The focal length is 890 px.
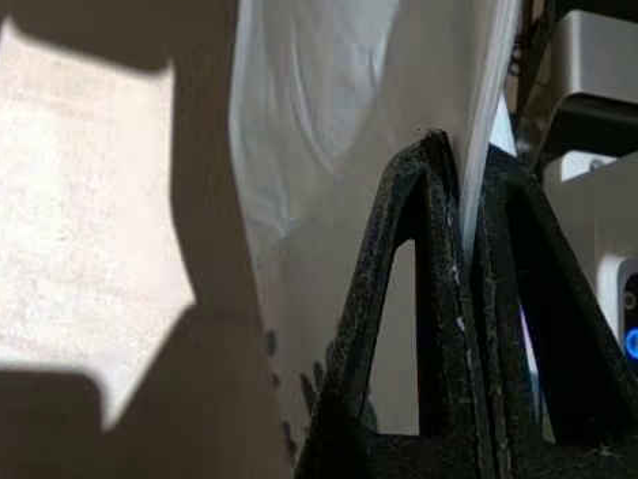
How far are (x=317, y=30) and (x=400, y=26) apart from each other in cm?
2.3

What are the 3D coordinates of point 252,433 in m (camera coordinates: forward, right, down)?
(0.250, -0.018, 0.053)

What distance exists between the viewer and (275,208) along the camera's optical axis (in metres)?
0.175

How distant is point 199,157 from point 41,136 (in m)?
0.043

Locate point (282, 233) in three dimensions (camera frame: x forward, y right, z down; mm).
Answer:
(175, -7, -1)

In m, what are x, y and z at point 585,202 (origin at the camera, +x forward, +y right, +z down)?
(0.442, 0.136, -0.019)

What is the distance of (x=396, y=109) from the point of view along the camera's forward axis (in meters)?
0.132

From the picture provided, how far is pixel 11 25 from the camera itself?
248 millimetres

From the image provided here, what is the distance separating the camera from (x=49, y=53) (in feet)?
0.821

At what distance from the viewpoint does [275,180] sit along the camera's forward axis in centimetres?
17.3

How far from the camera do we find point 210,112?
0.866 feet

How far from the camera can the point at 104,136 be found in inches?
9.88

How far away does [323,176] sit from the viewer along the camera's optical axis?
0.157 metres

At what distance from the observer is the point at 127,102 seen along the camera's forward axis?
10.06 inches

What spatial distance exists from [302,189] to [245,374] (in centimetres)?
10.0
